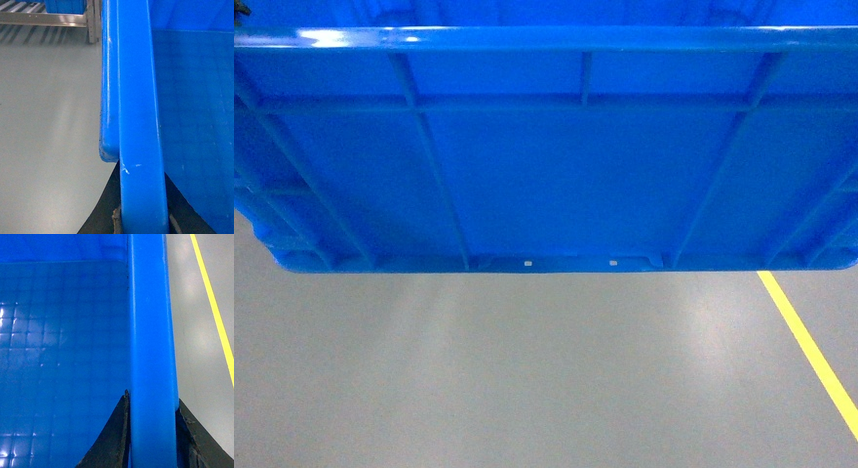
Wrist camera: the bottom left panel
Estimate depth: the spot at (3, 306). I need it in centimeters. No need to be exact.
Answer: It's about 27 centimeters away.
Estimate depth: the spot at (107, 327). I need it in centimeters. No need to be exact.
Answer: It's about 25 centimeters away.
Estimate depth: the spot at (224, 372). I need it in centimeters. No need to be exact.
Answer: It's about 120 centimeters away.
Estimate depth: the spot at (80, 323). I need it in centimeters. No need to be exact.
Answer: It's about 25 centimeters away.
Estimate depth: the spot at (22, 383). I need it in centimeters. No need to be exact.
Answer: It's about 24 centimeters away.
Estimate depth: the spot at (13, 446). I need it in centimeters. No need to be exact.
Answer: It's about 22 centimeters away.
